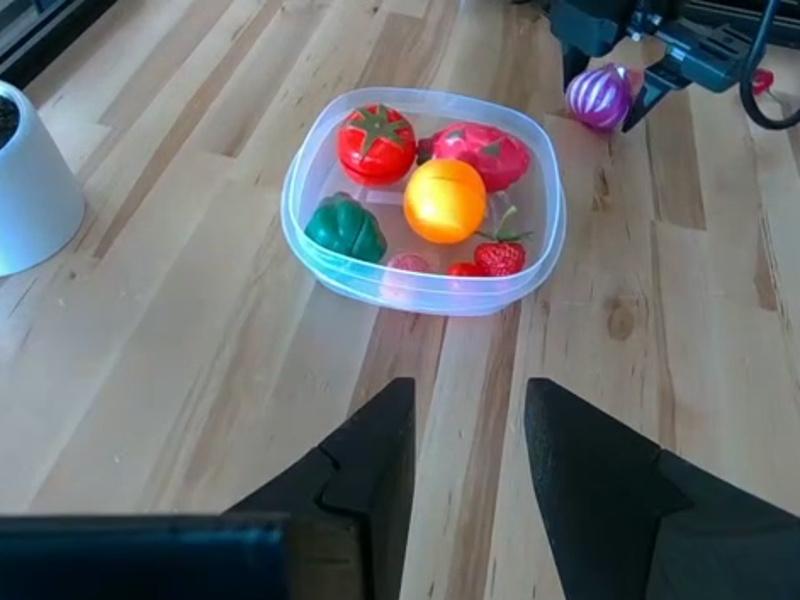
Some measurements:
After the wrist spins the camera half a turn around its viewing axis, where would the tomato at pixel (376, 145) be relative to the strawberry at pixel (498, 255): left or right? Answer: right
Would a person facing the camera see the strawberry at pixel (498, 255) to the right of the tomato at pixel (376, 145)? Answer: no
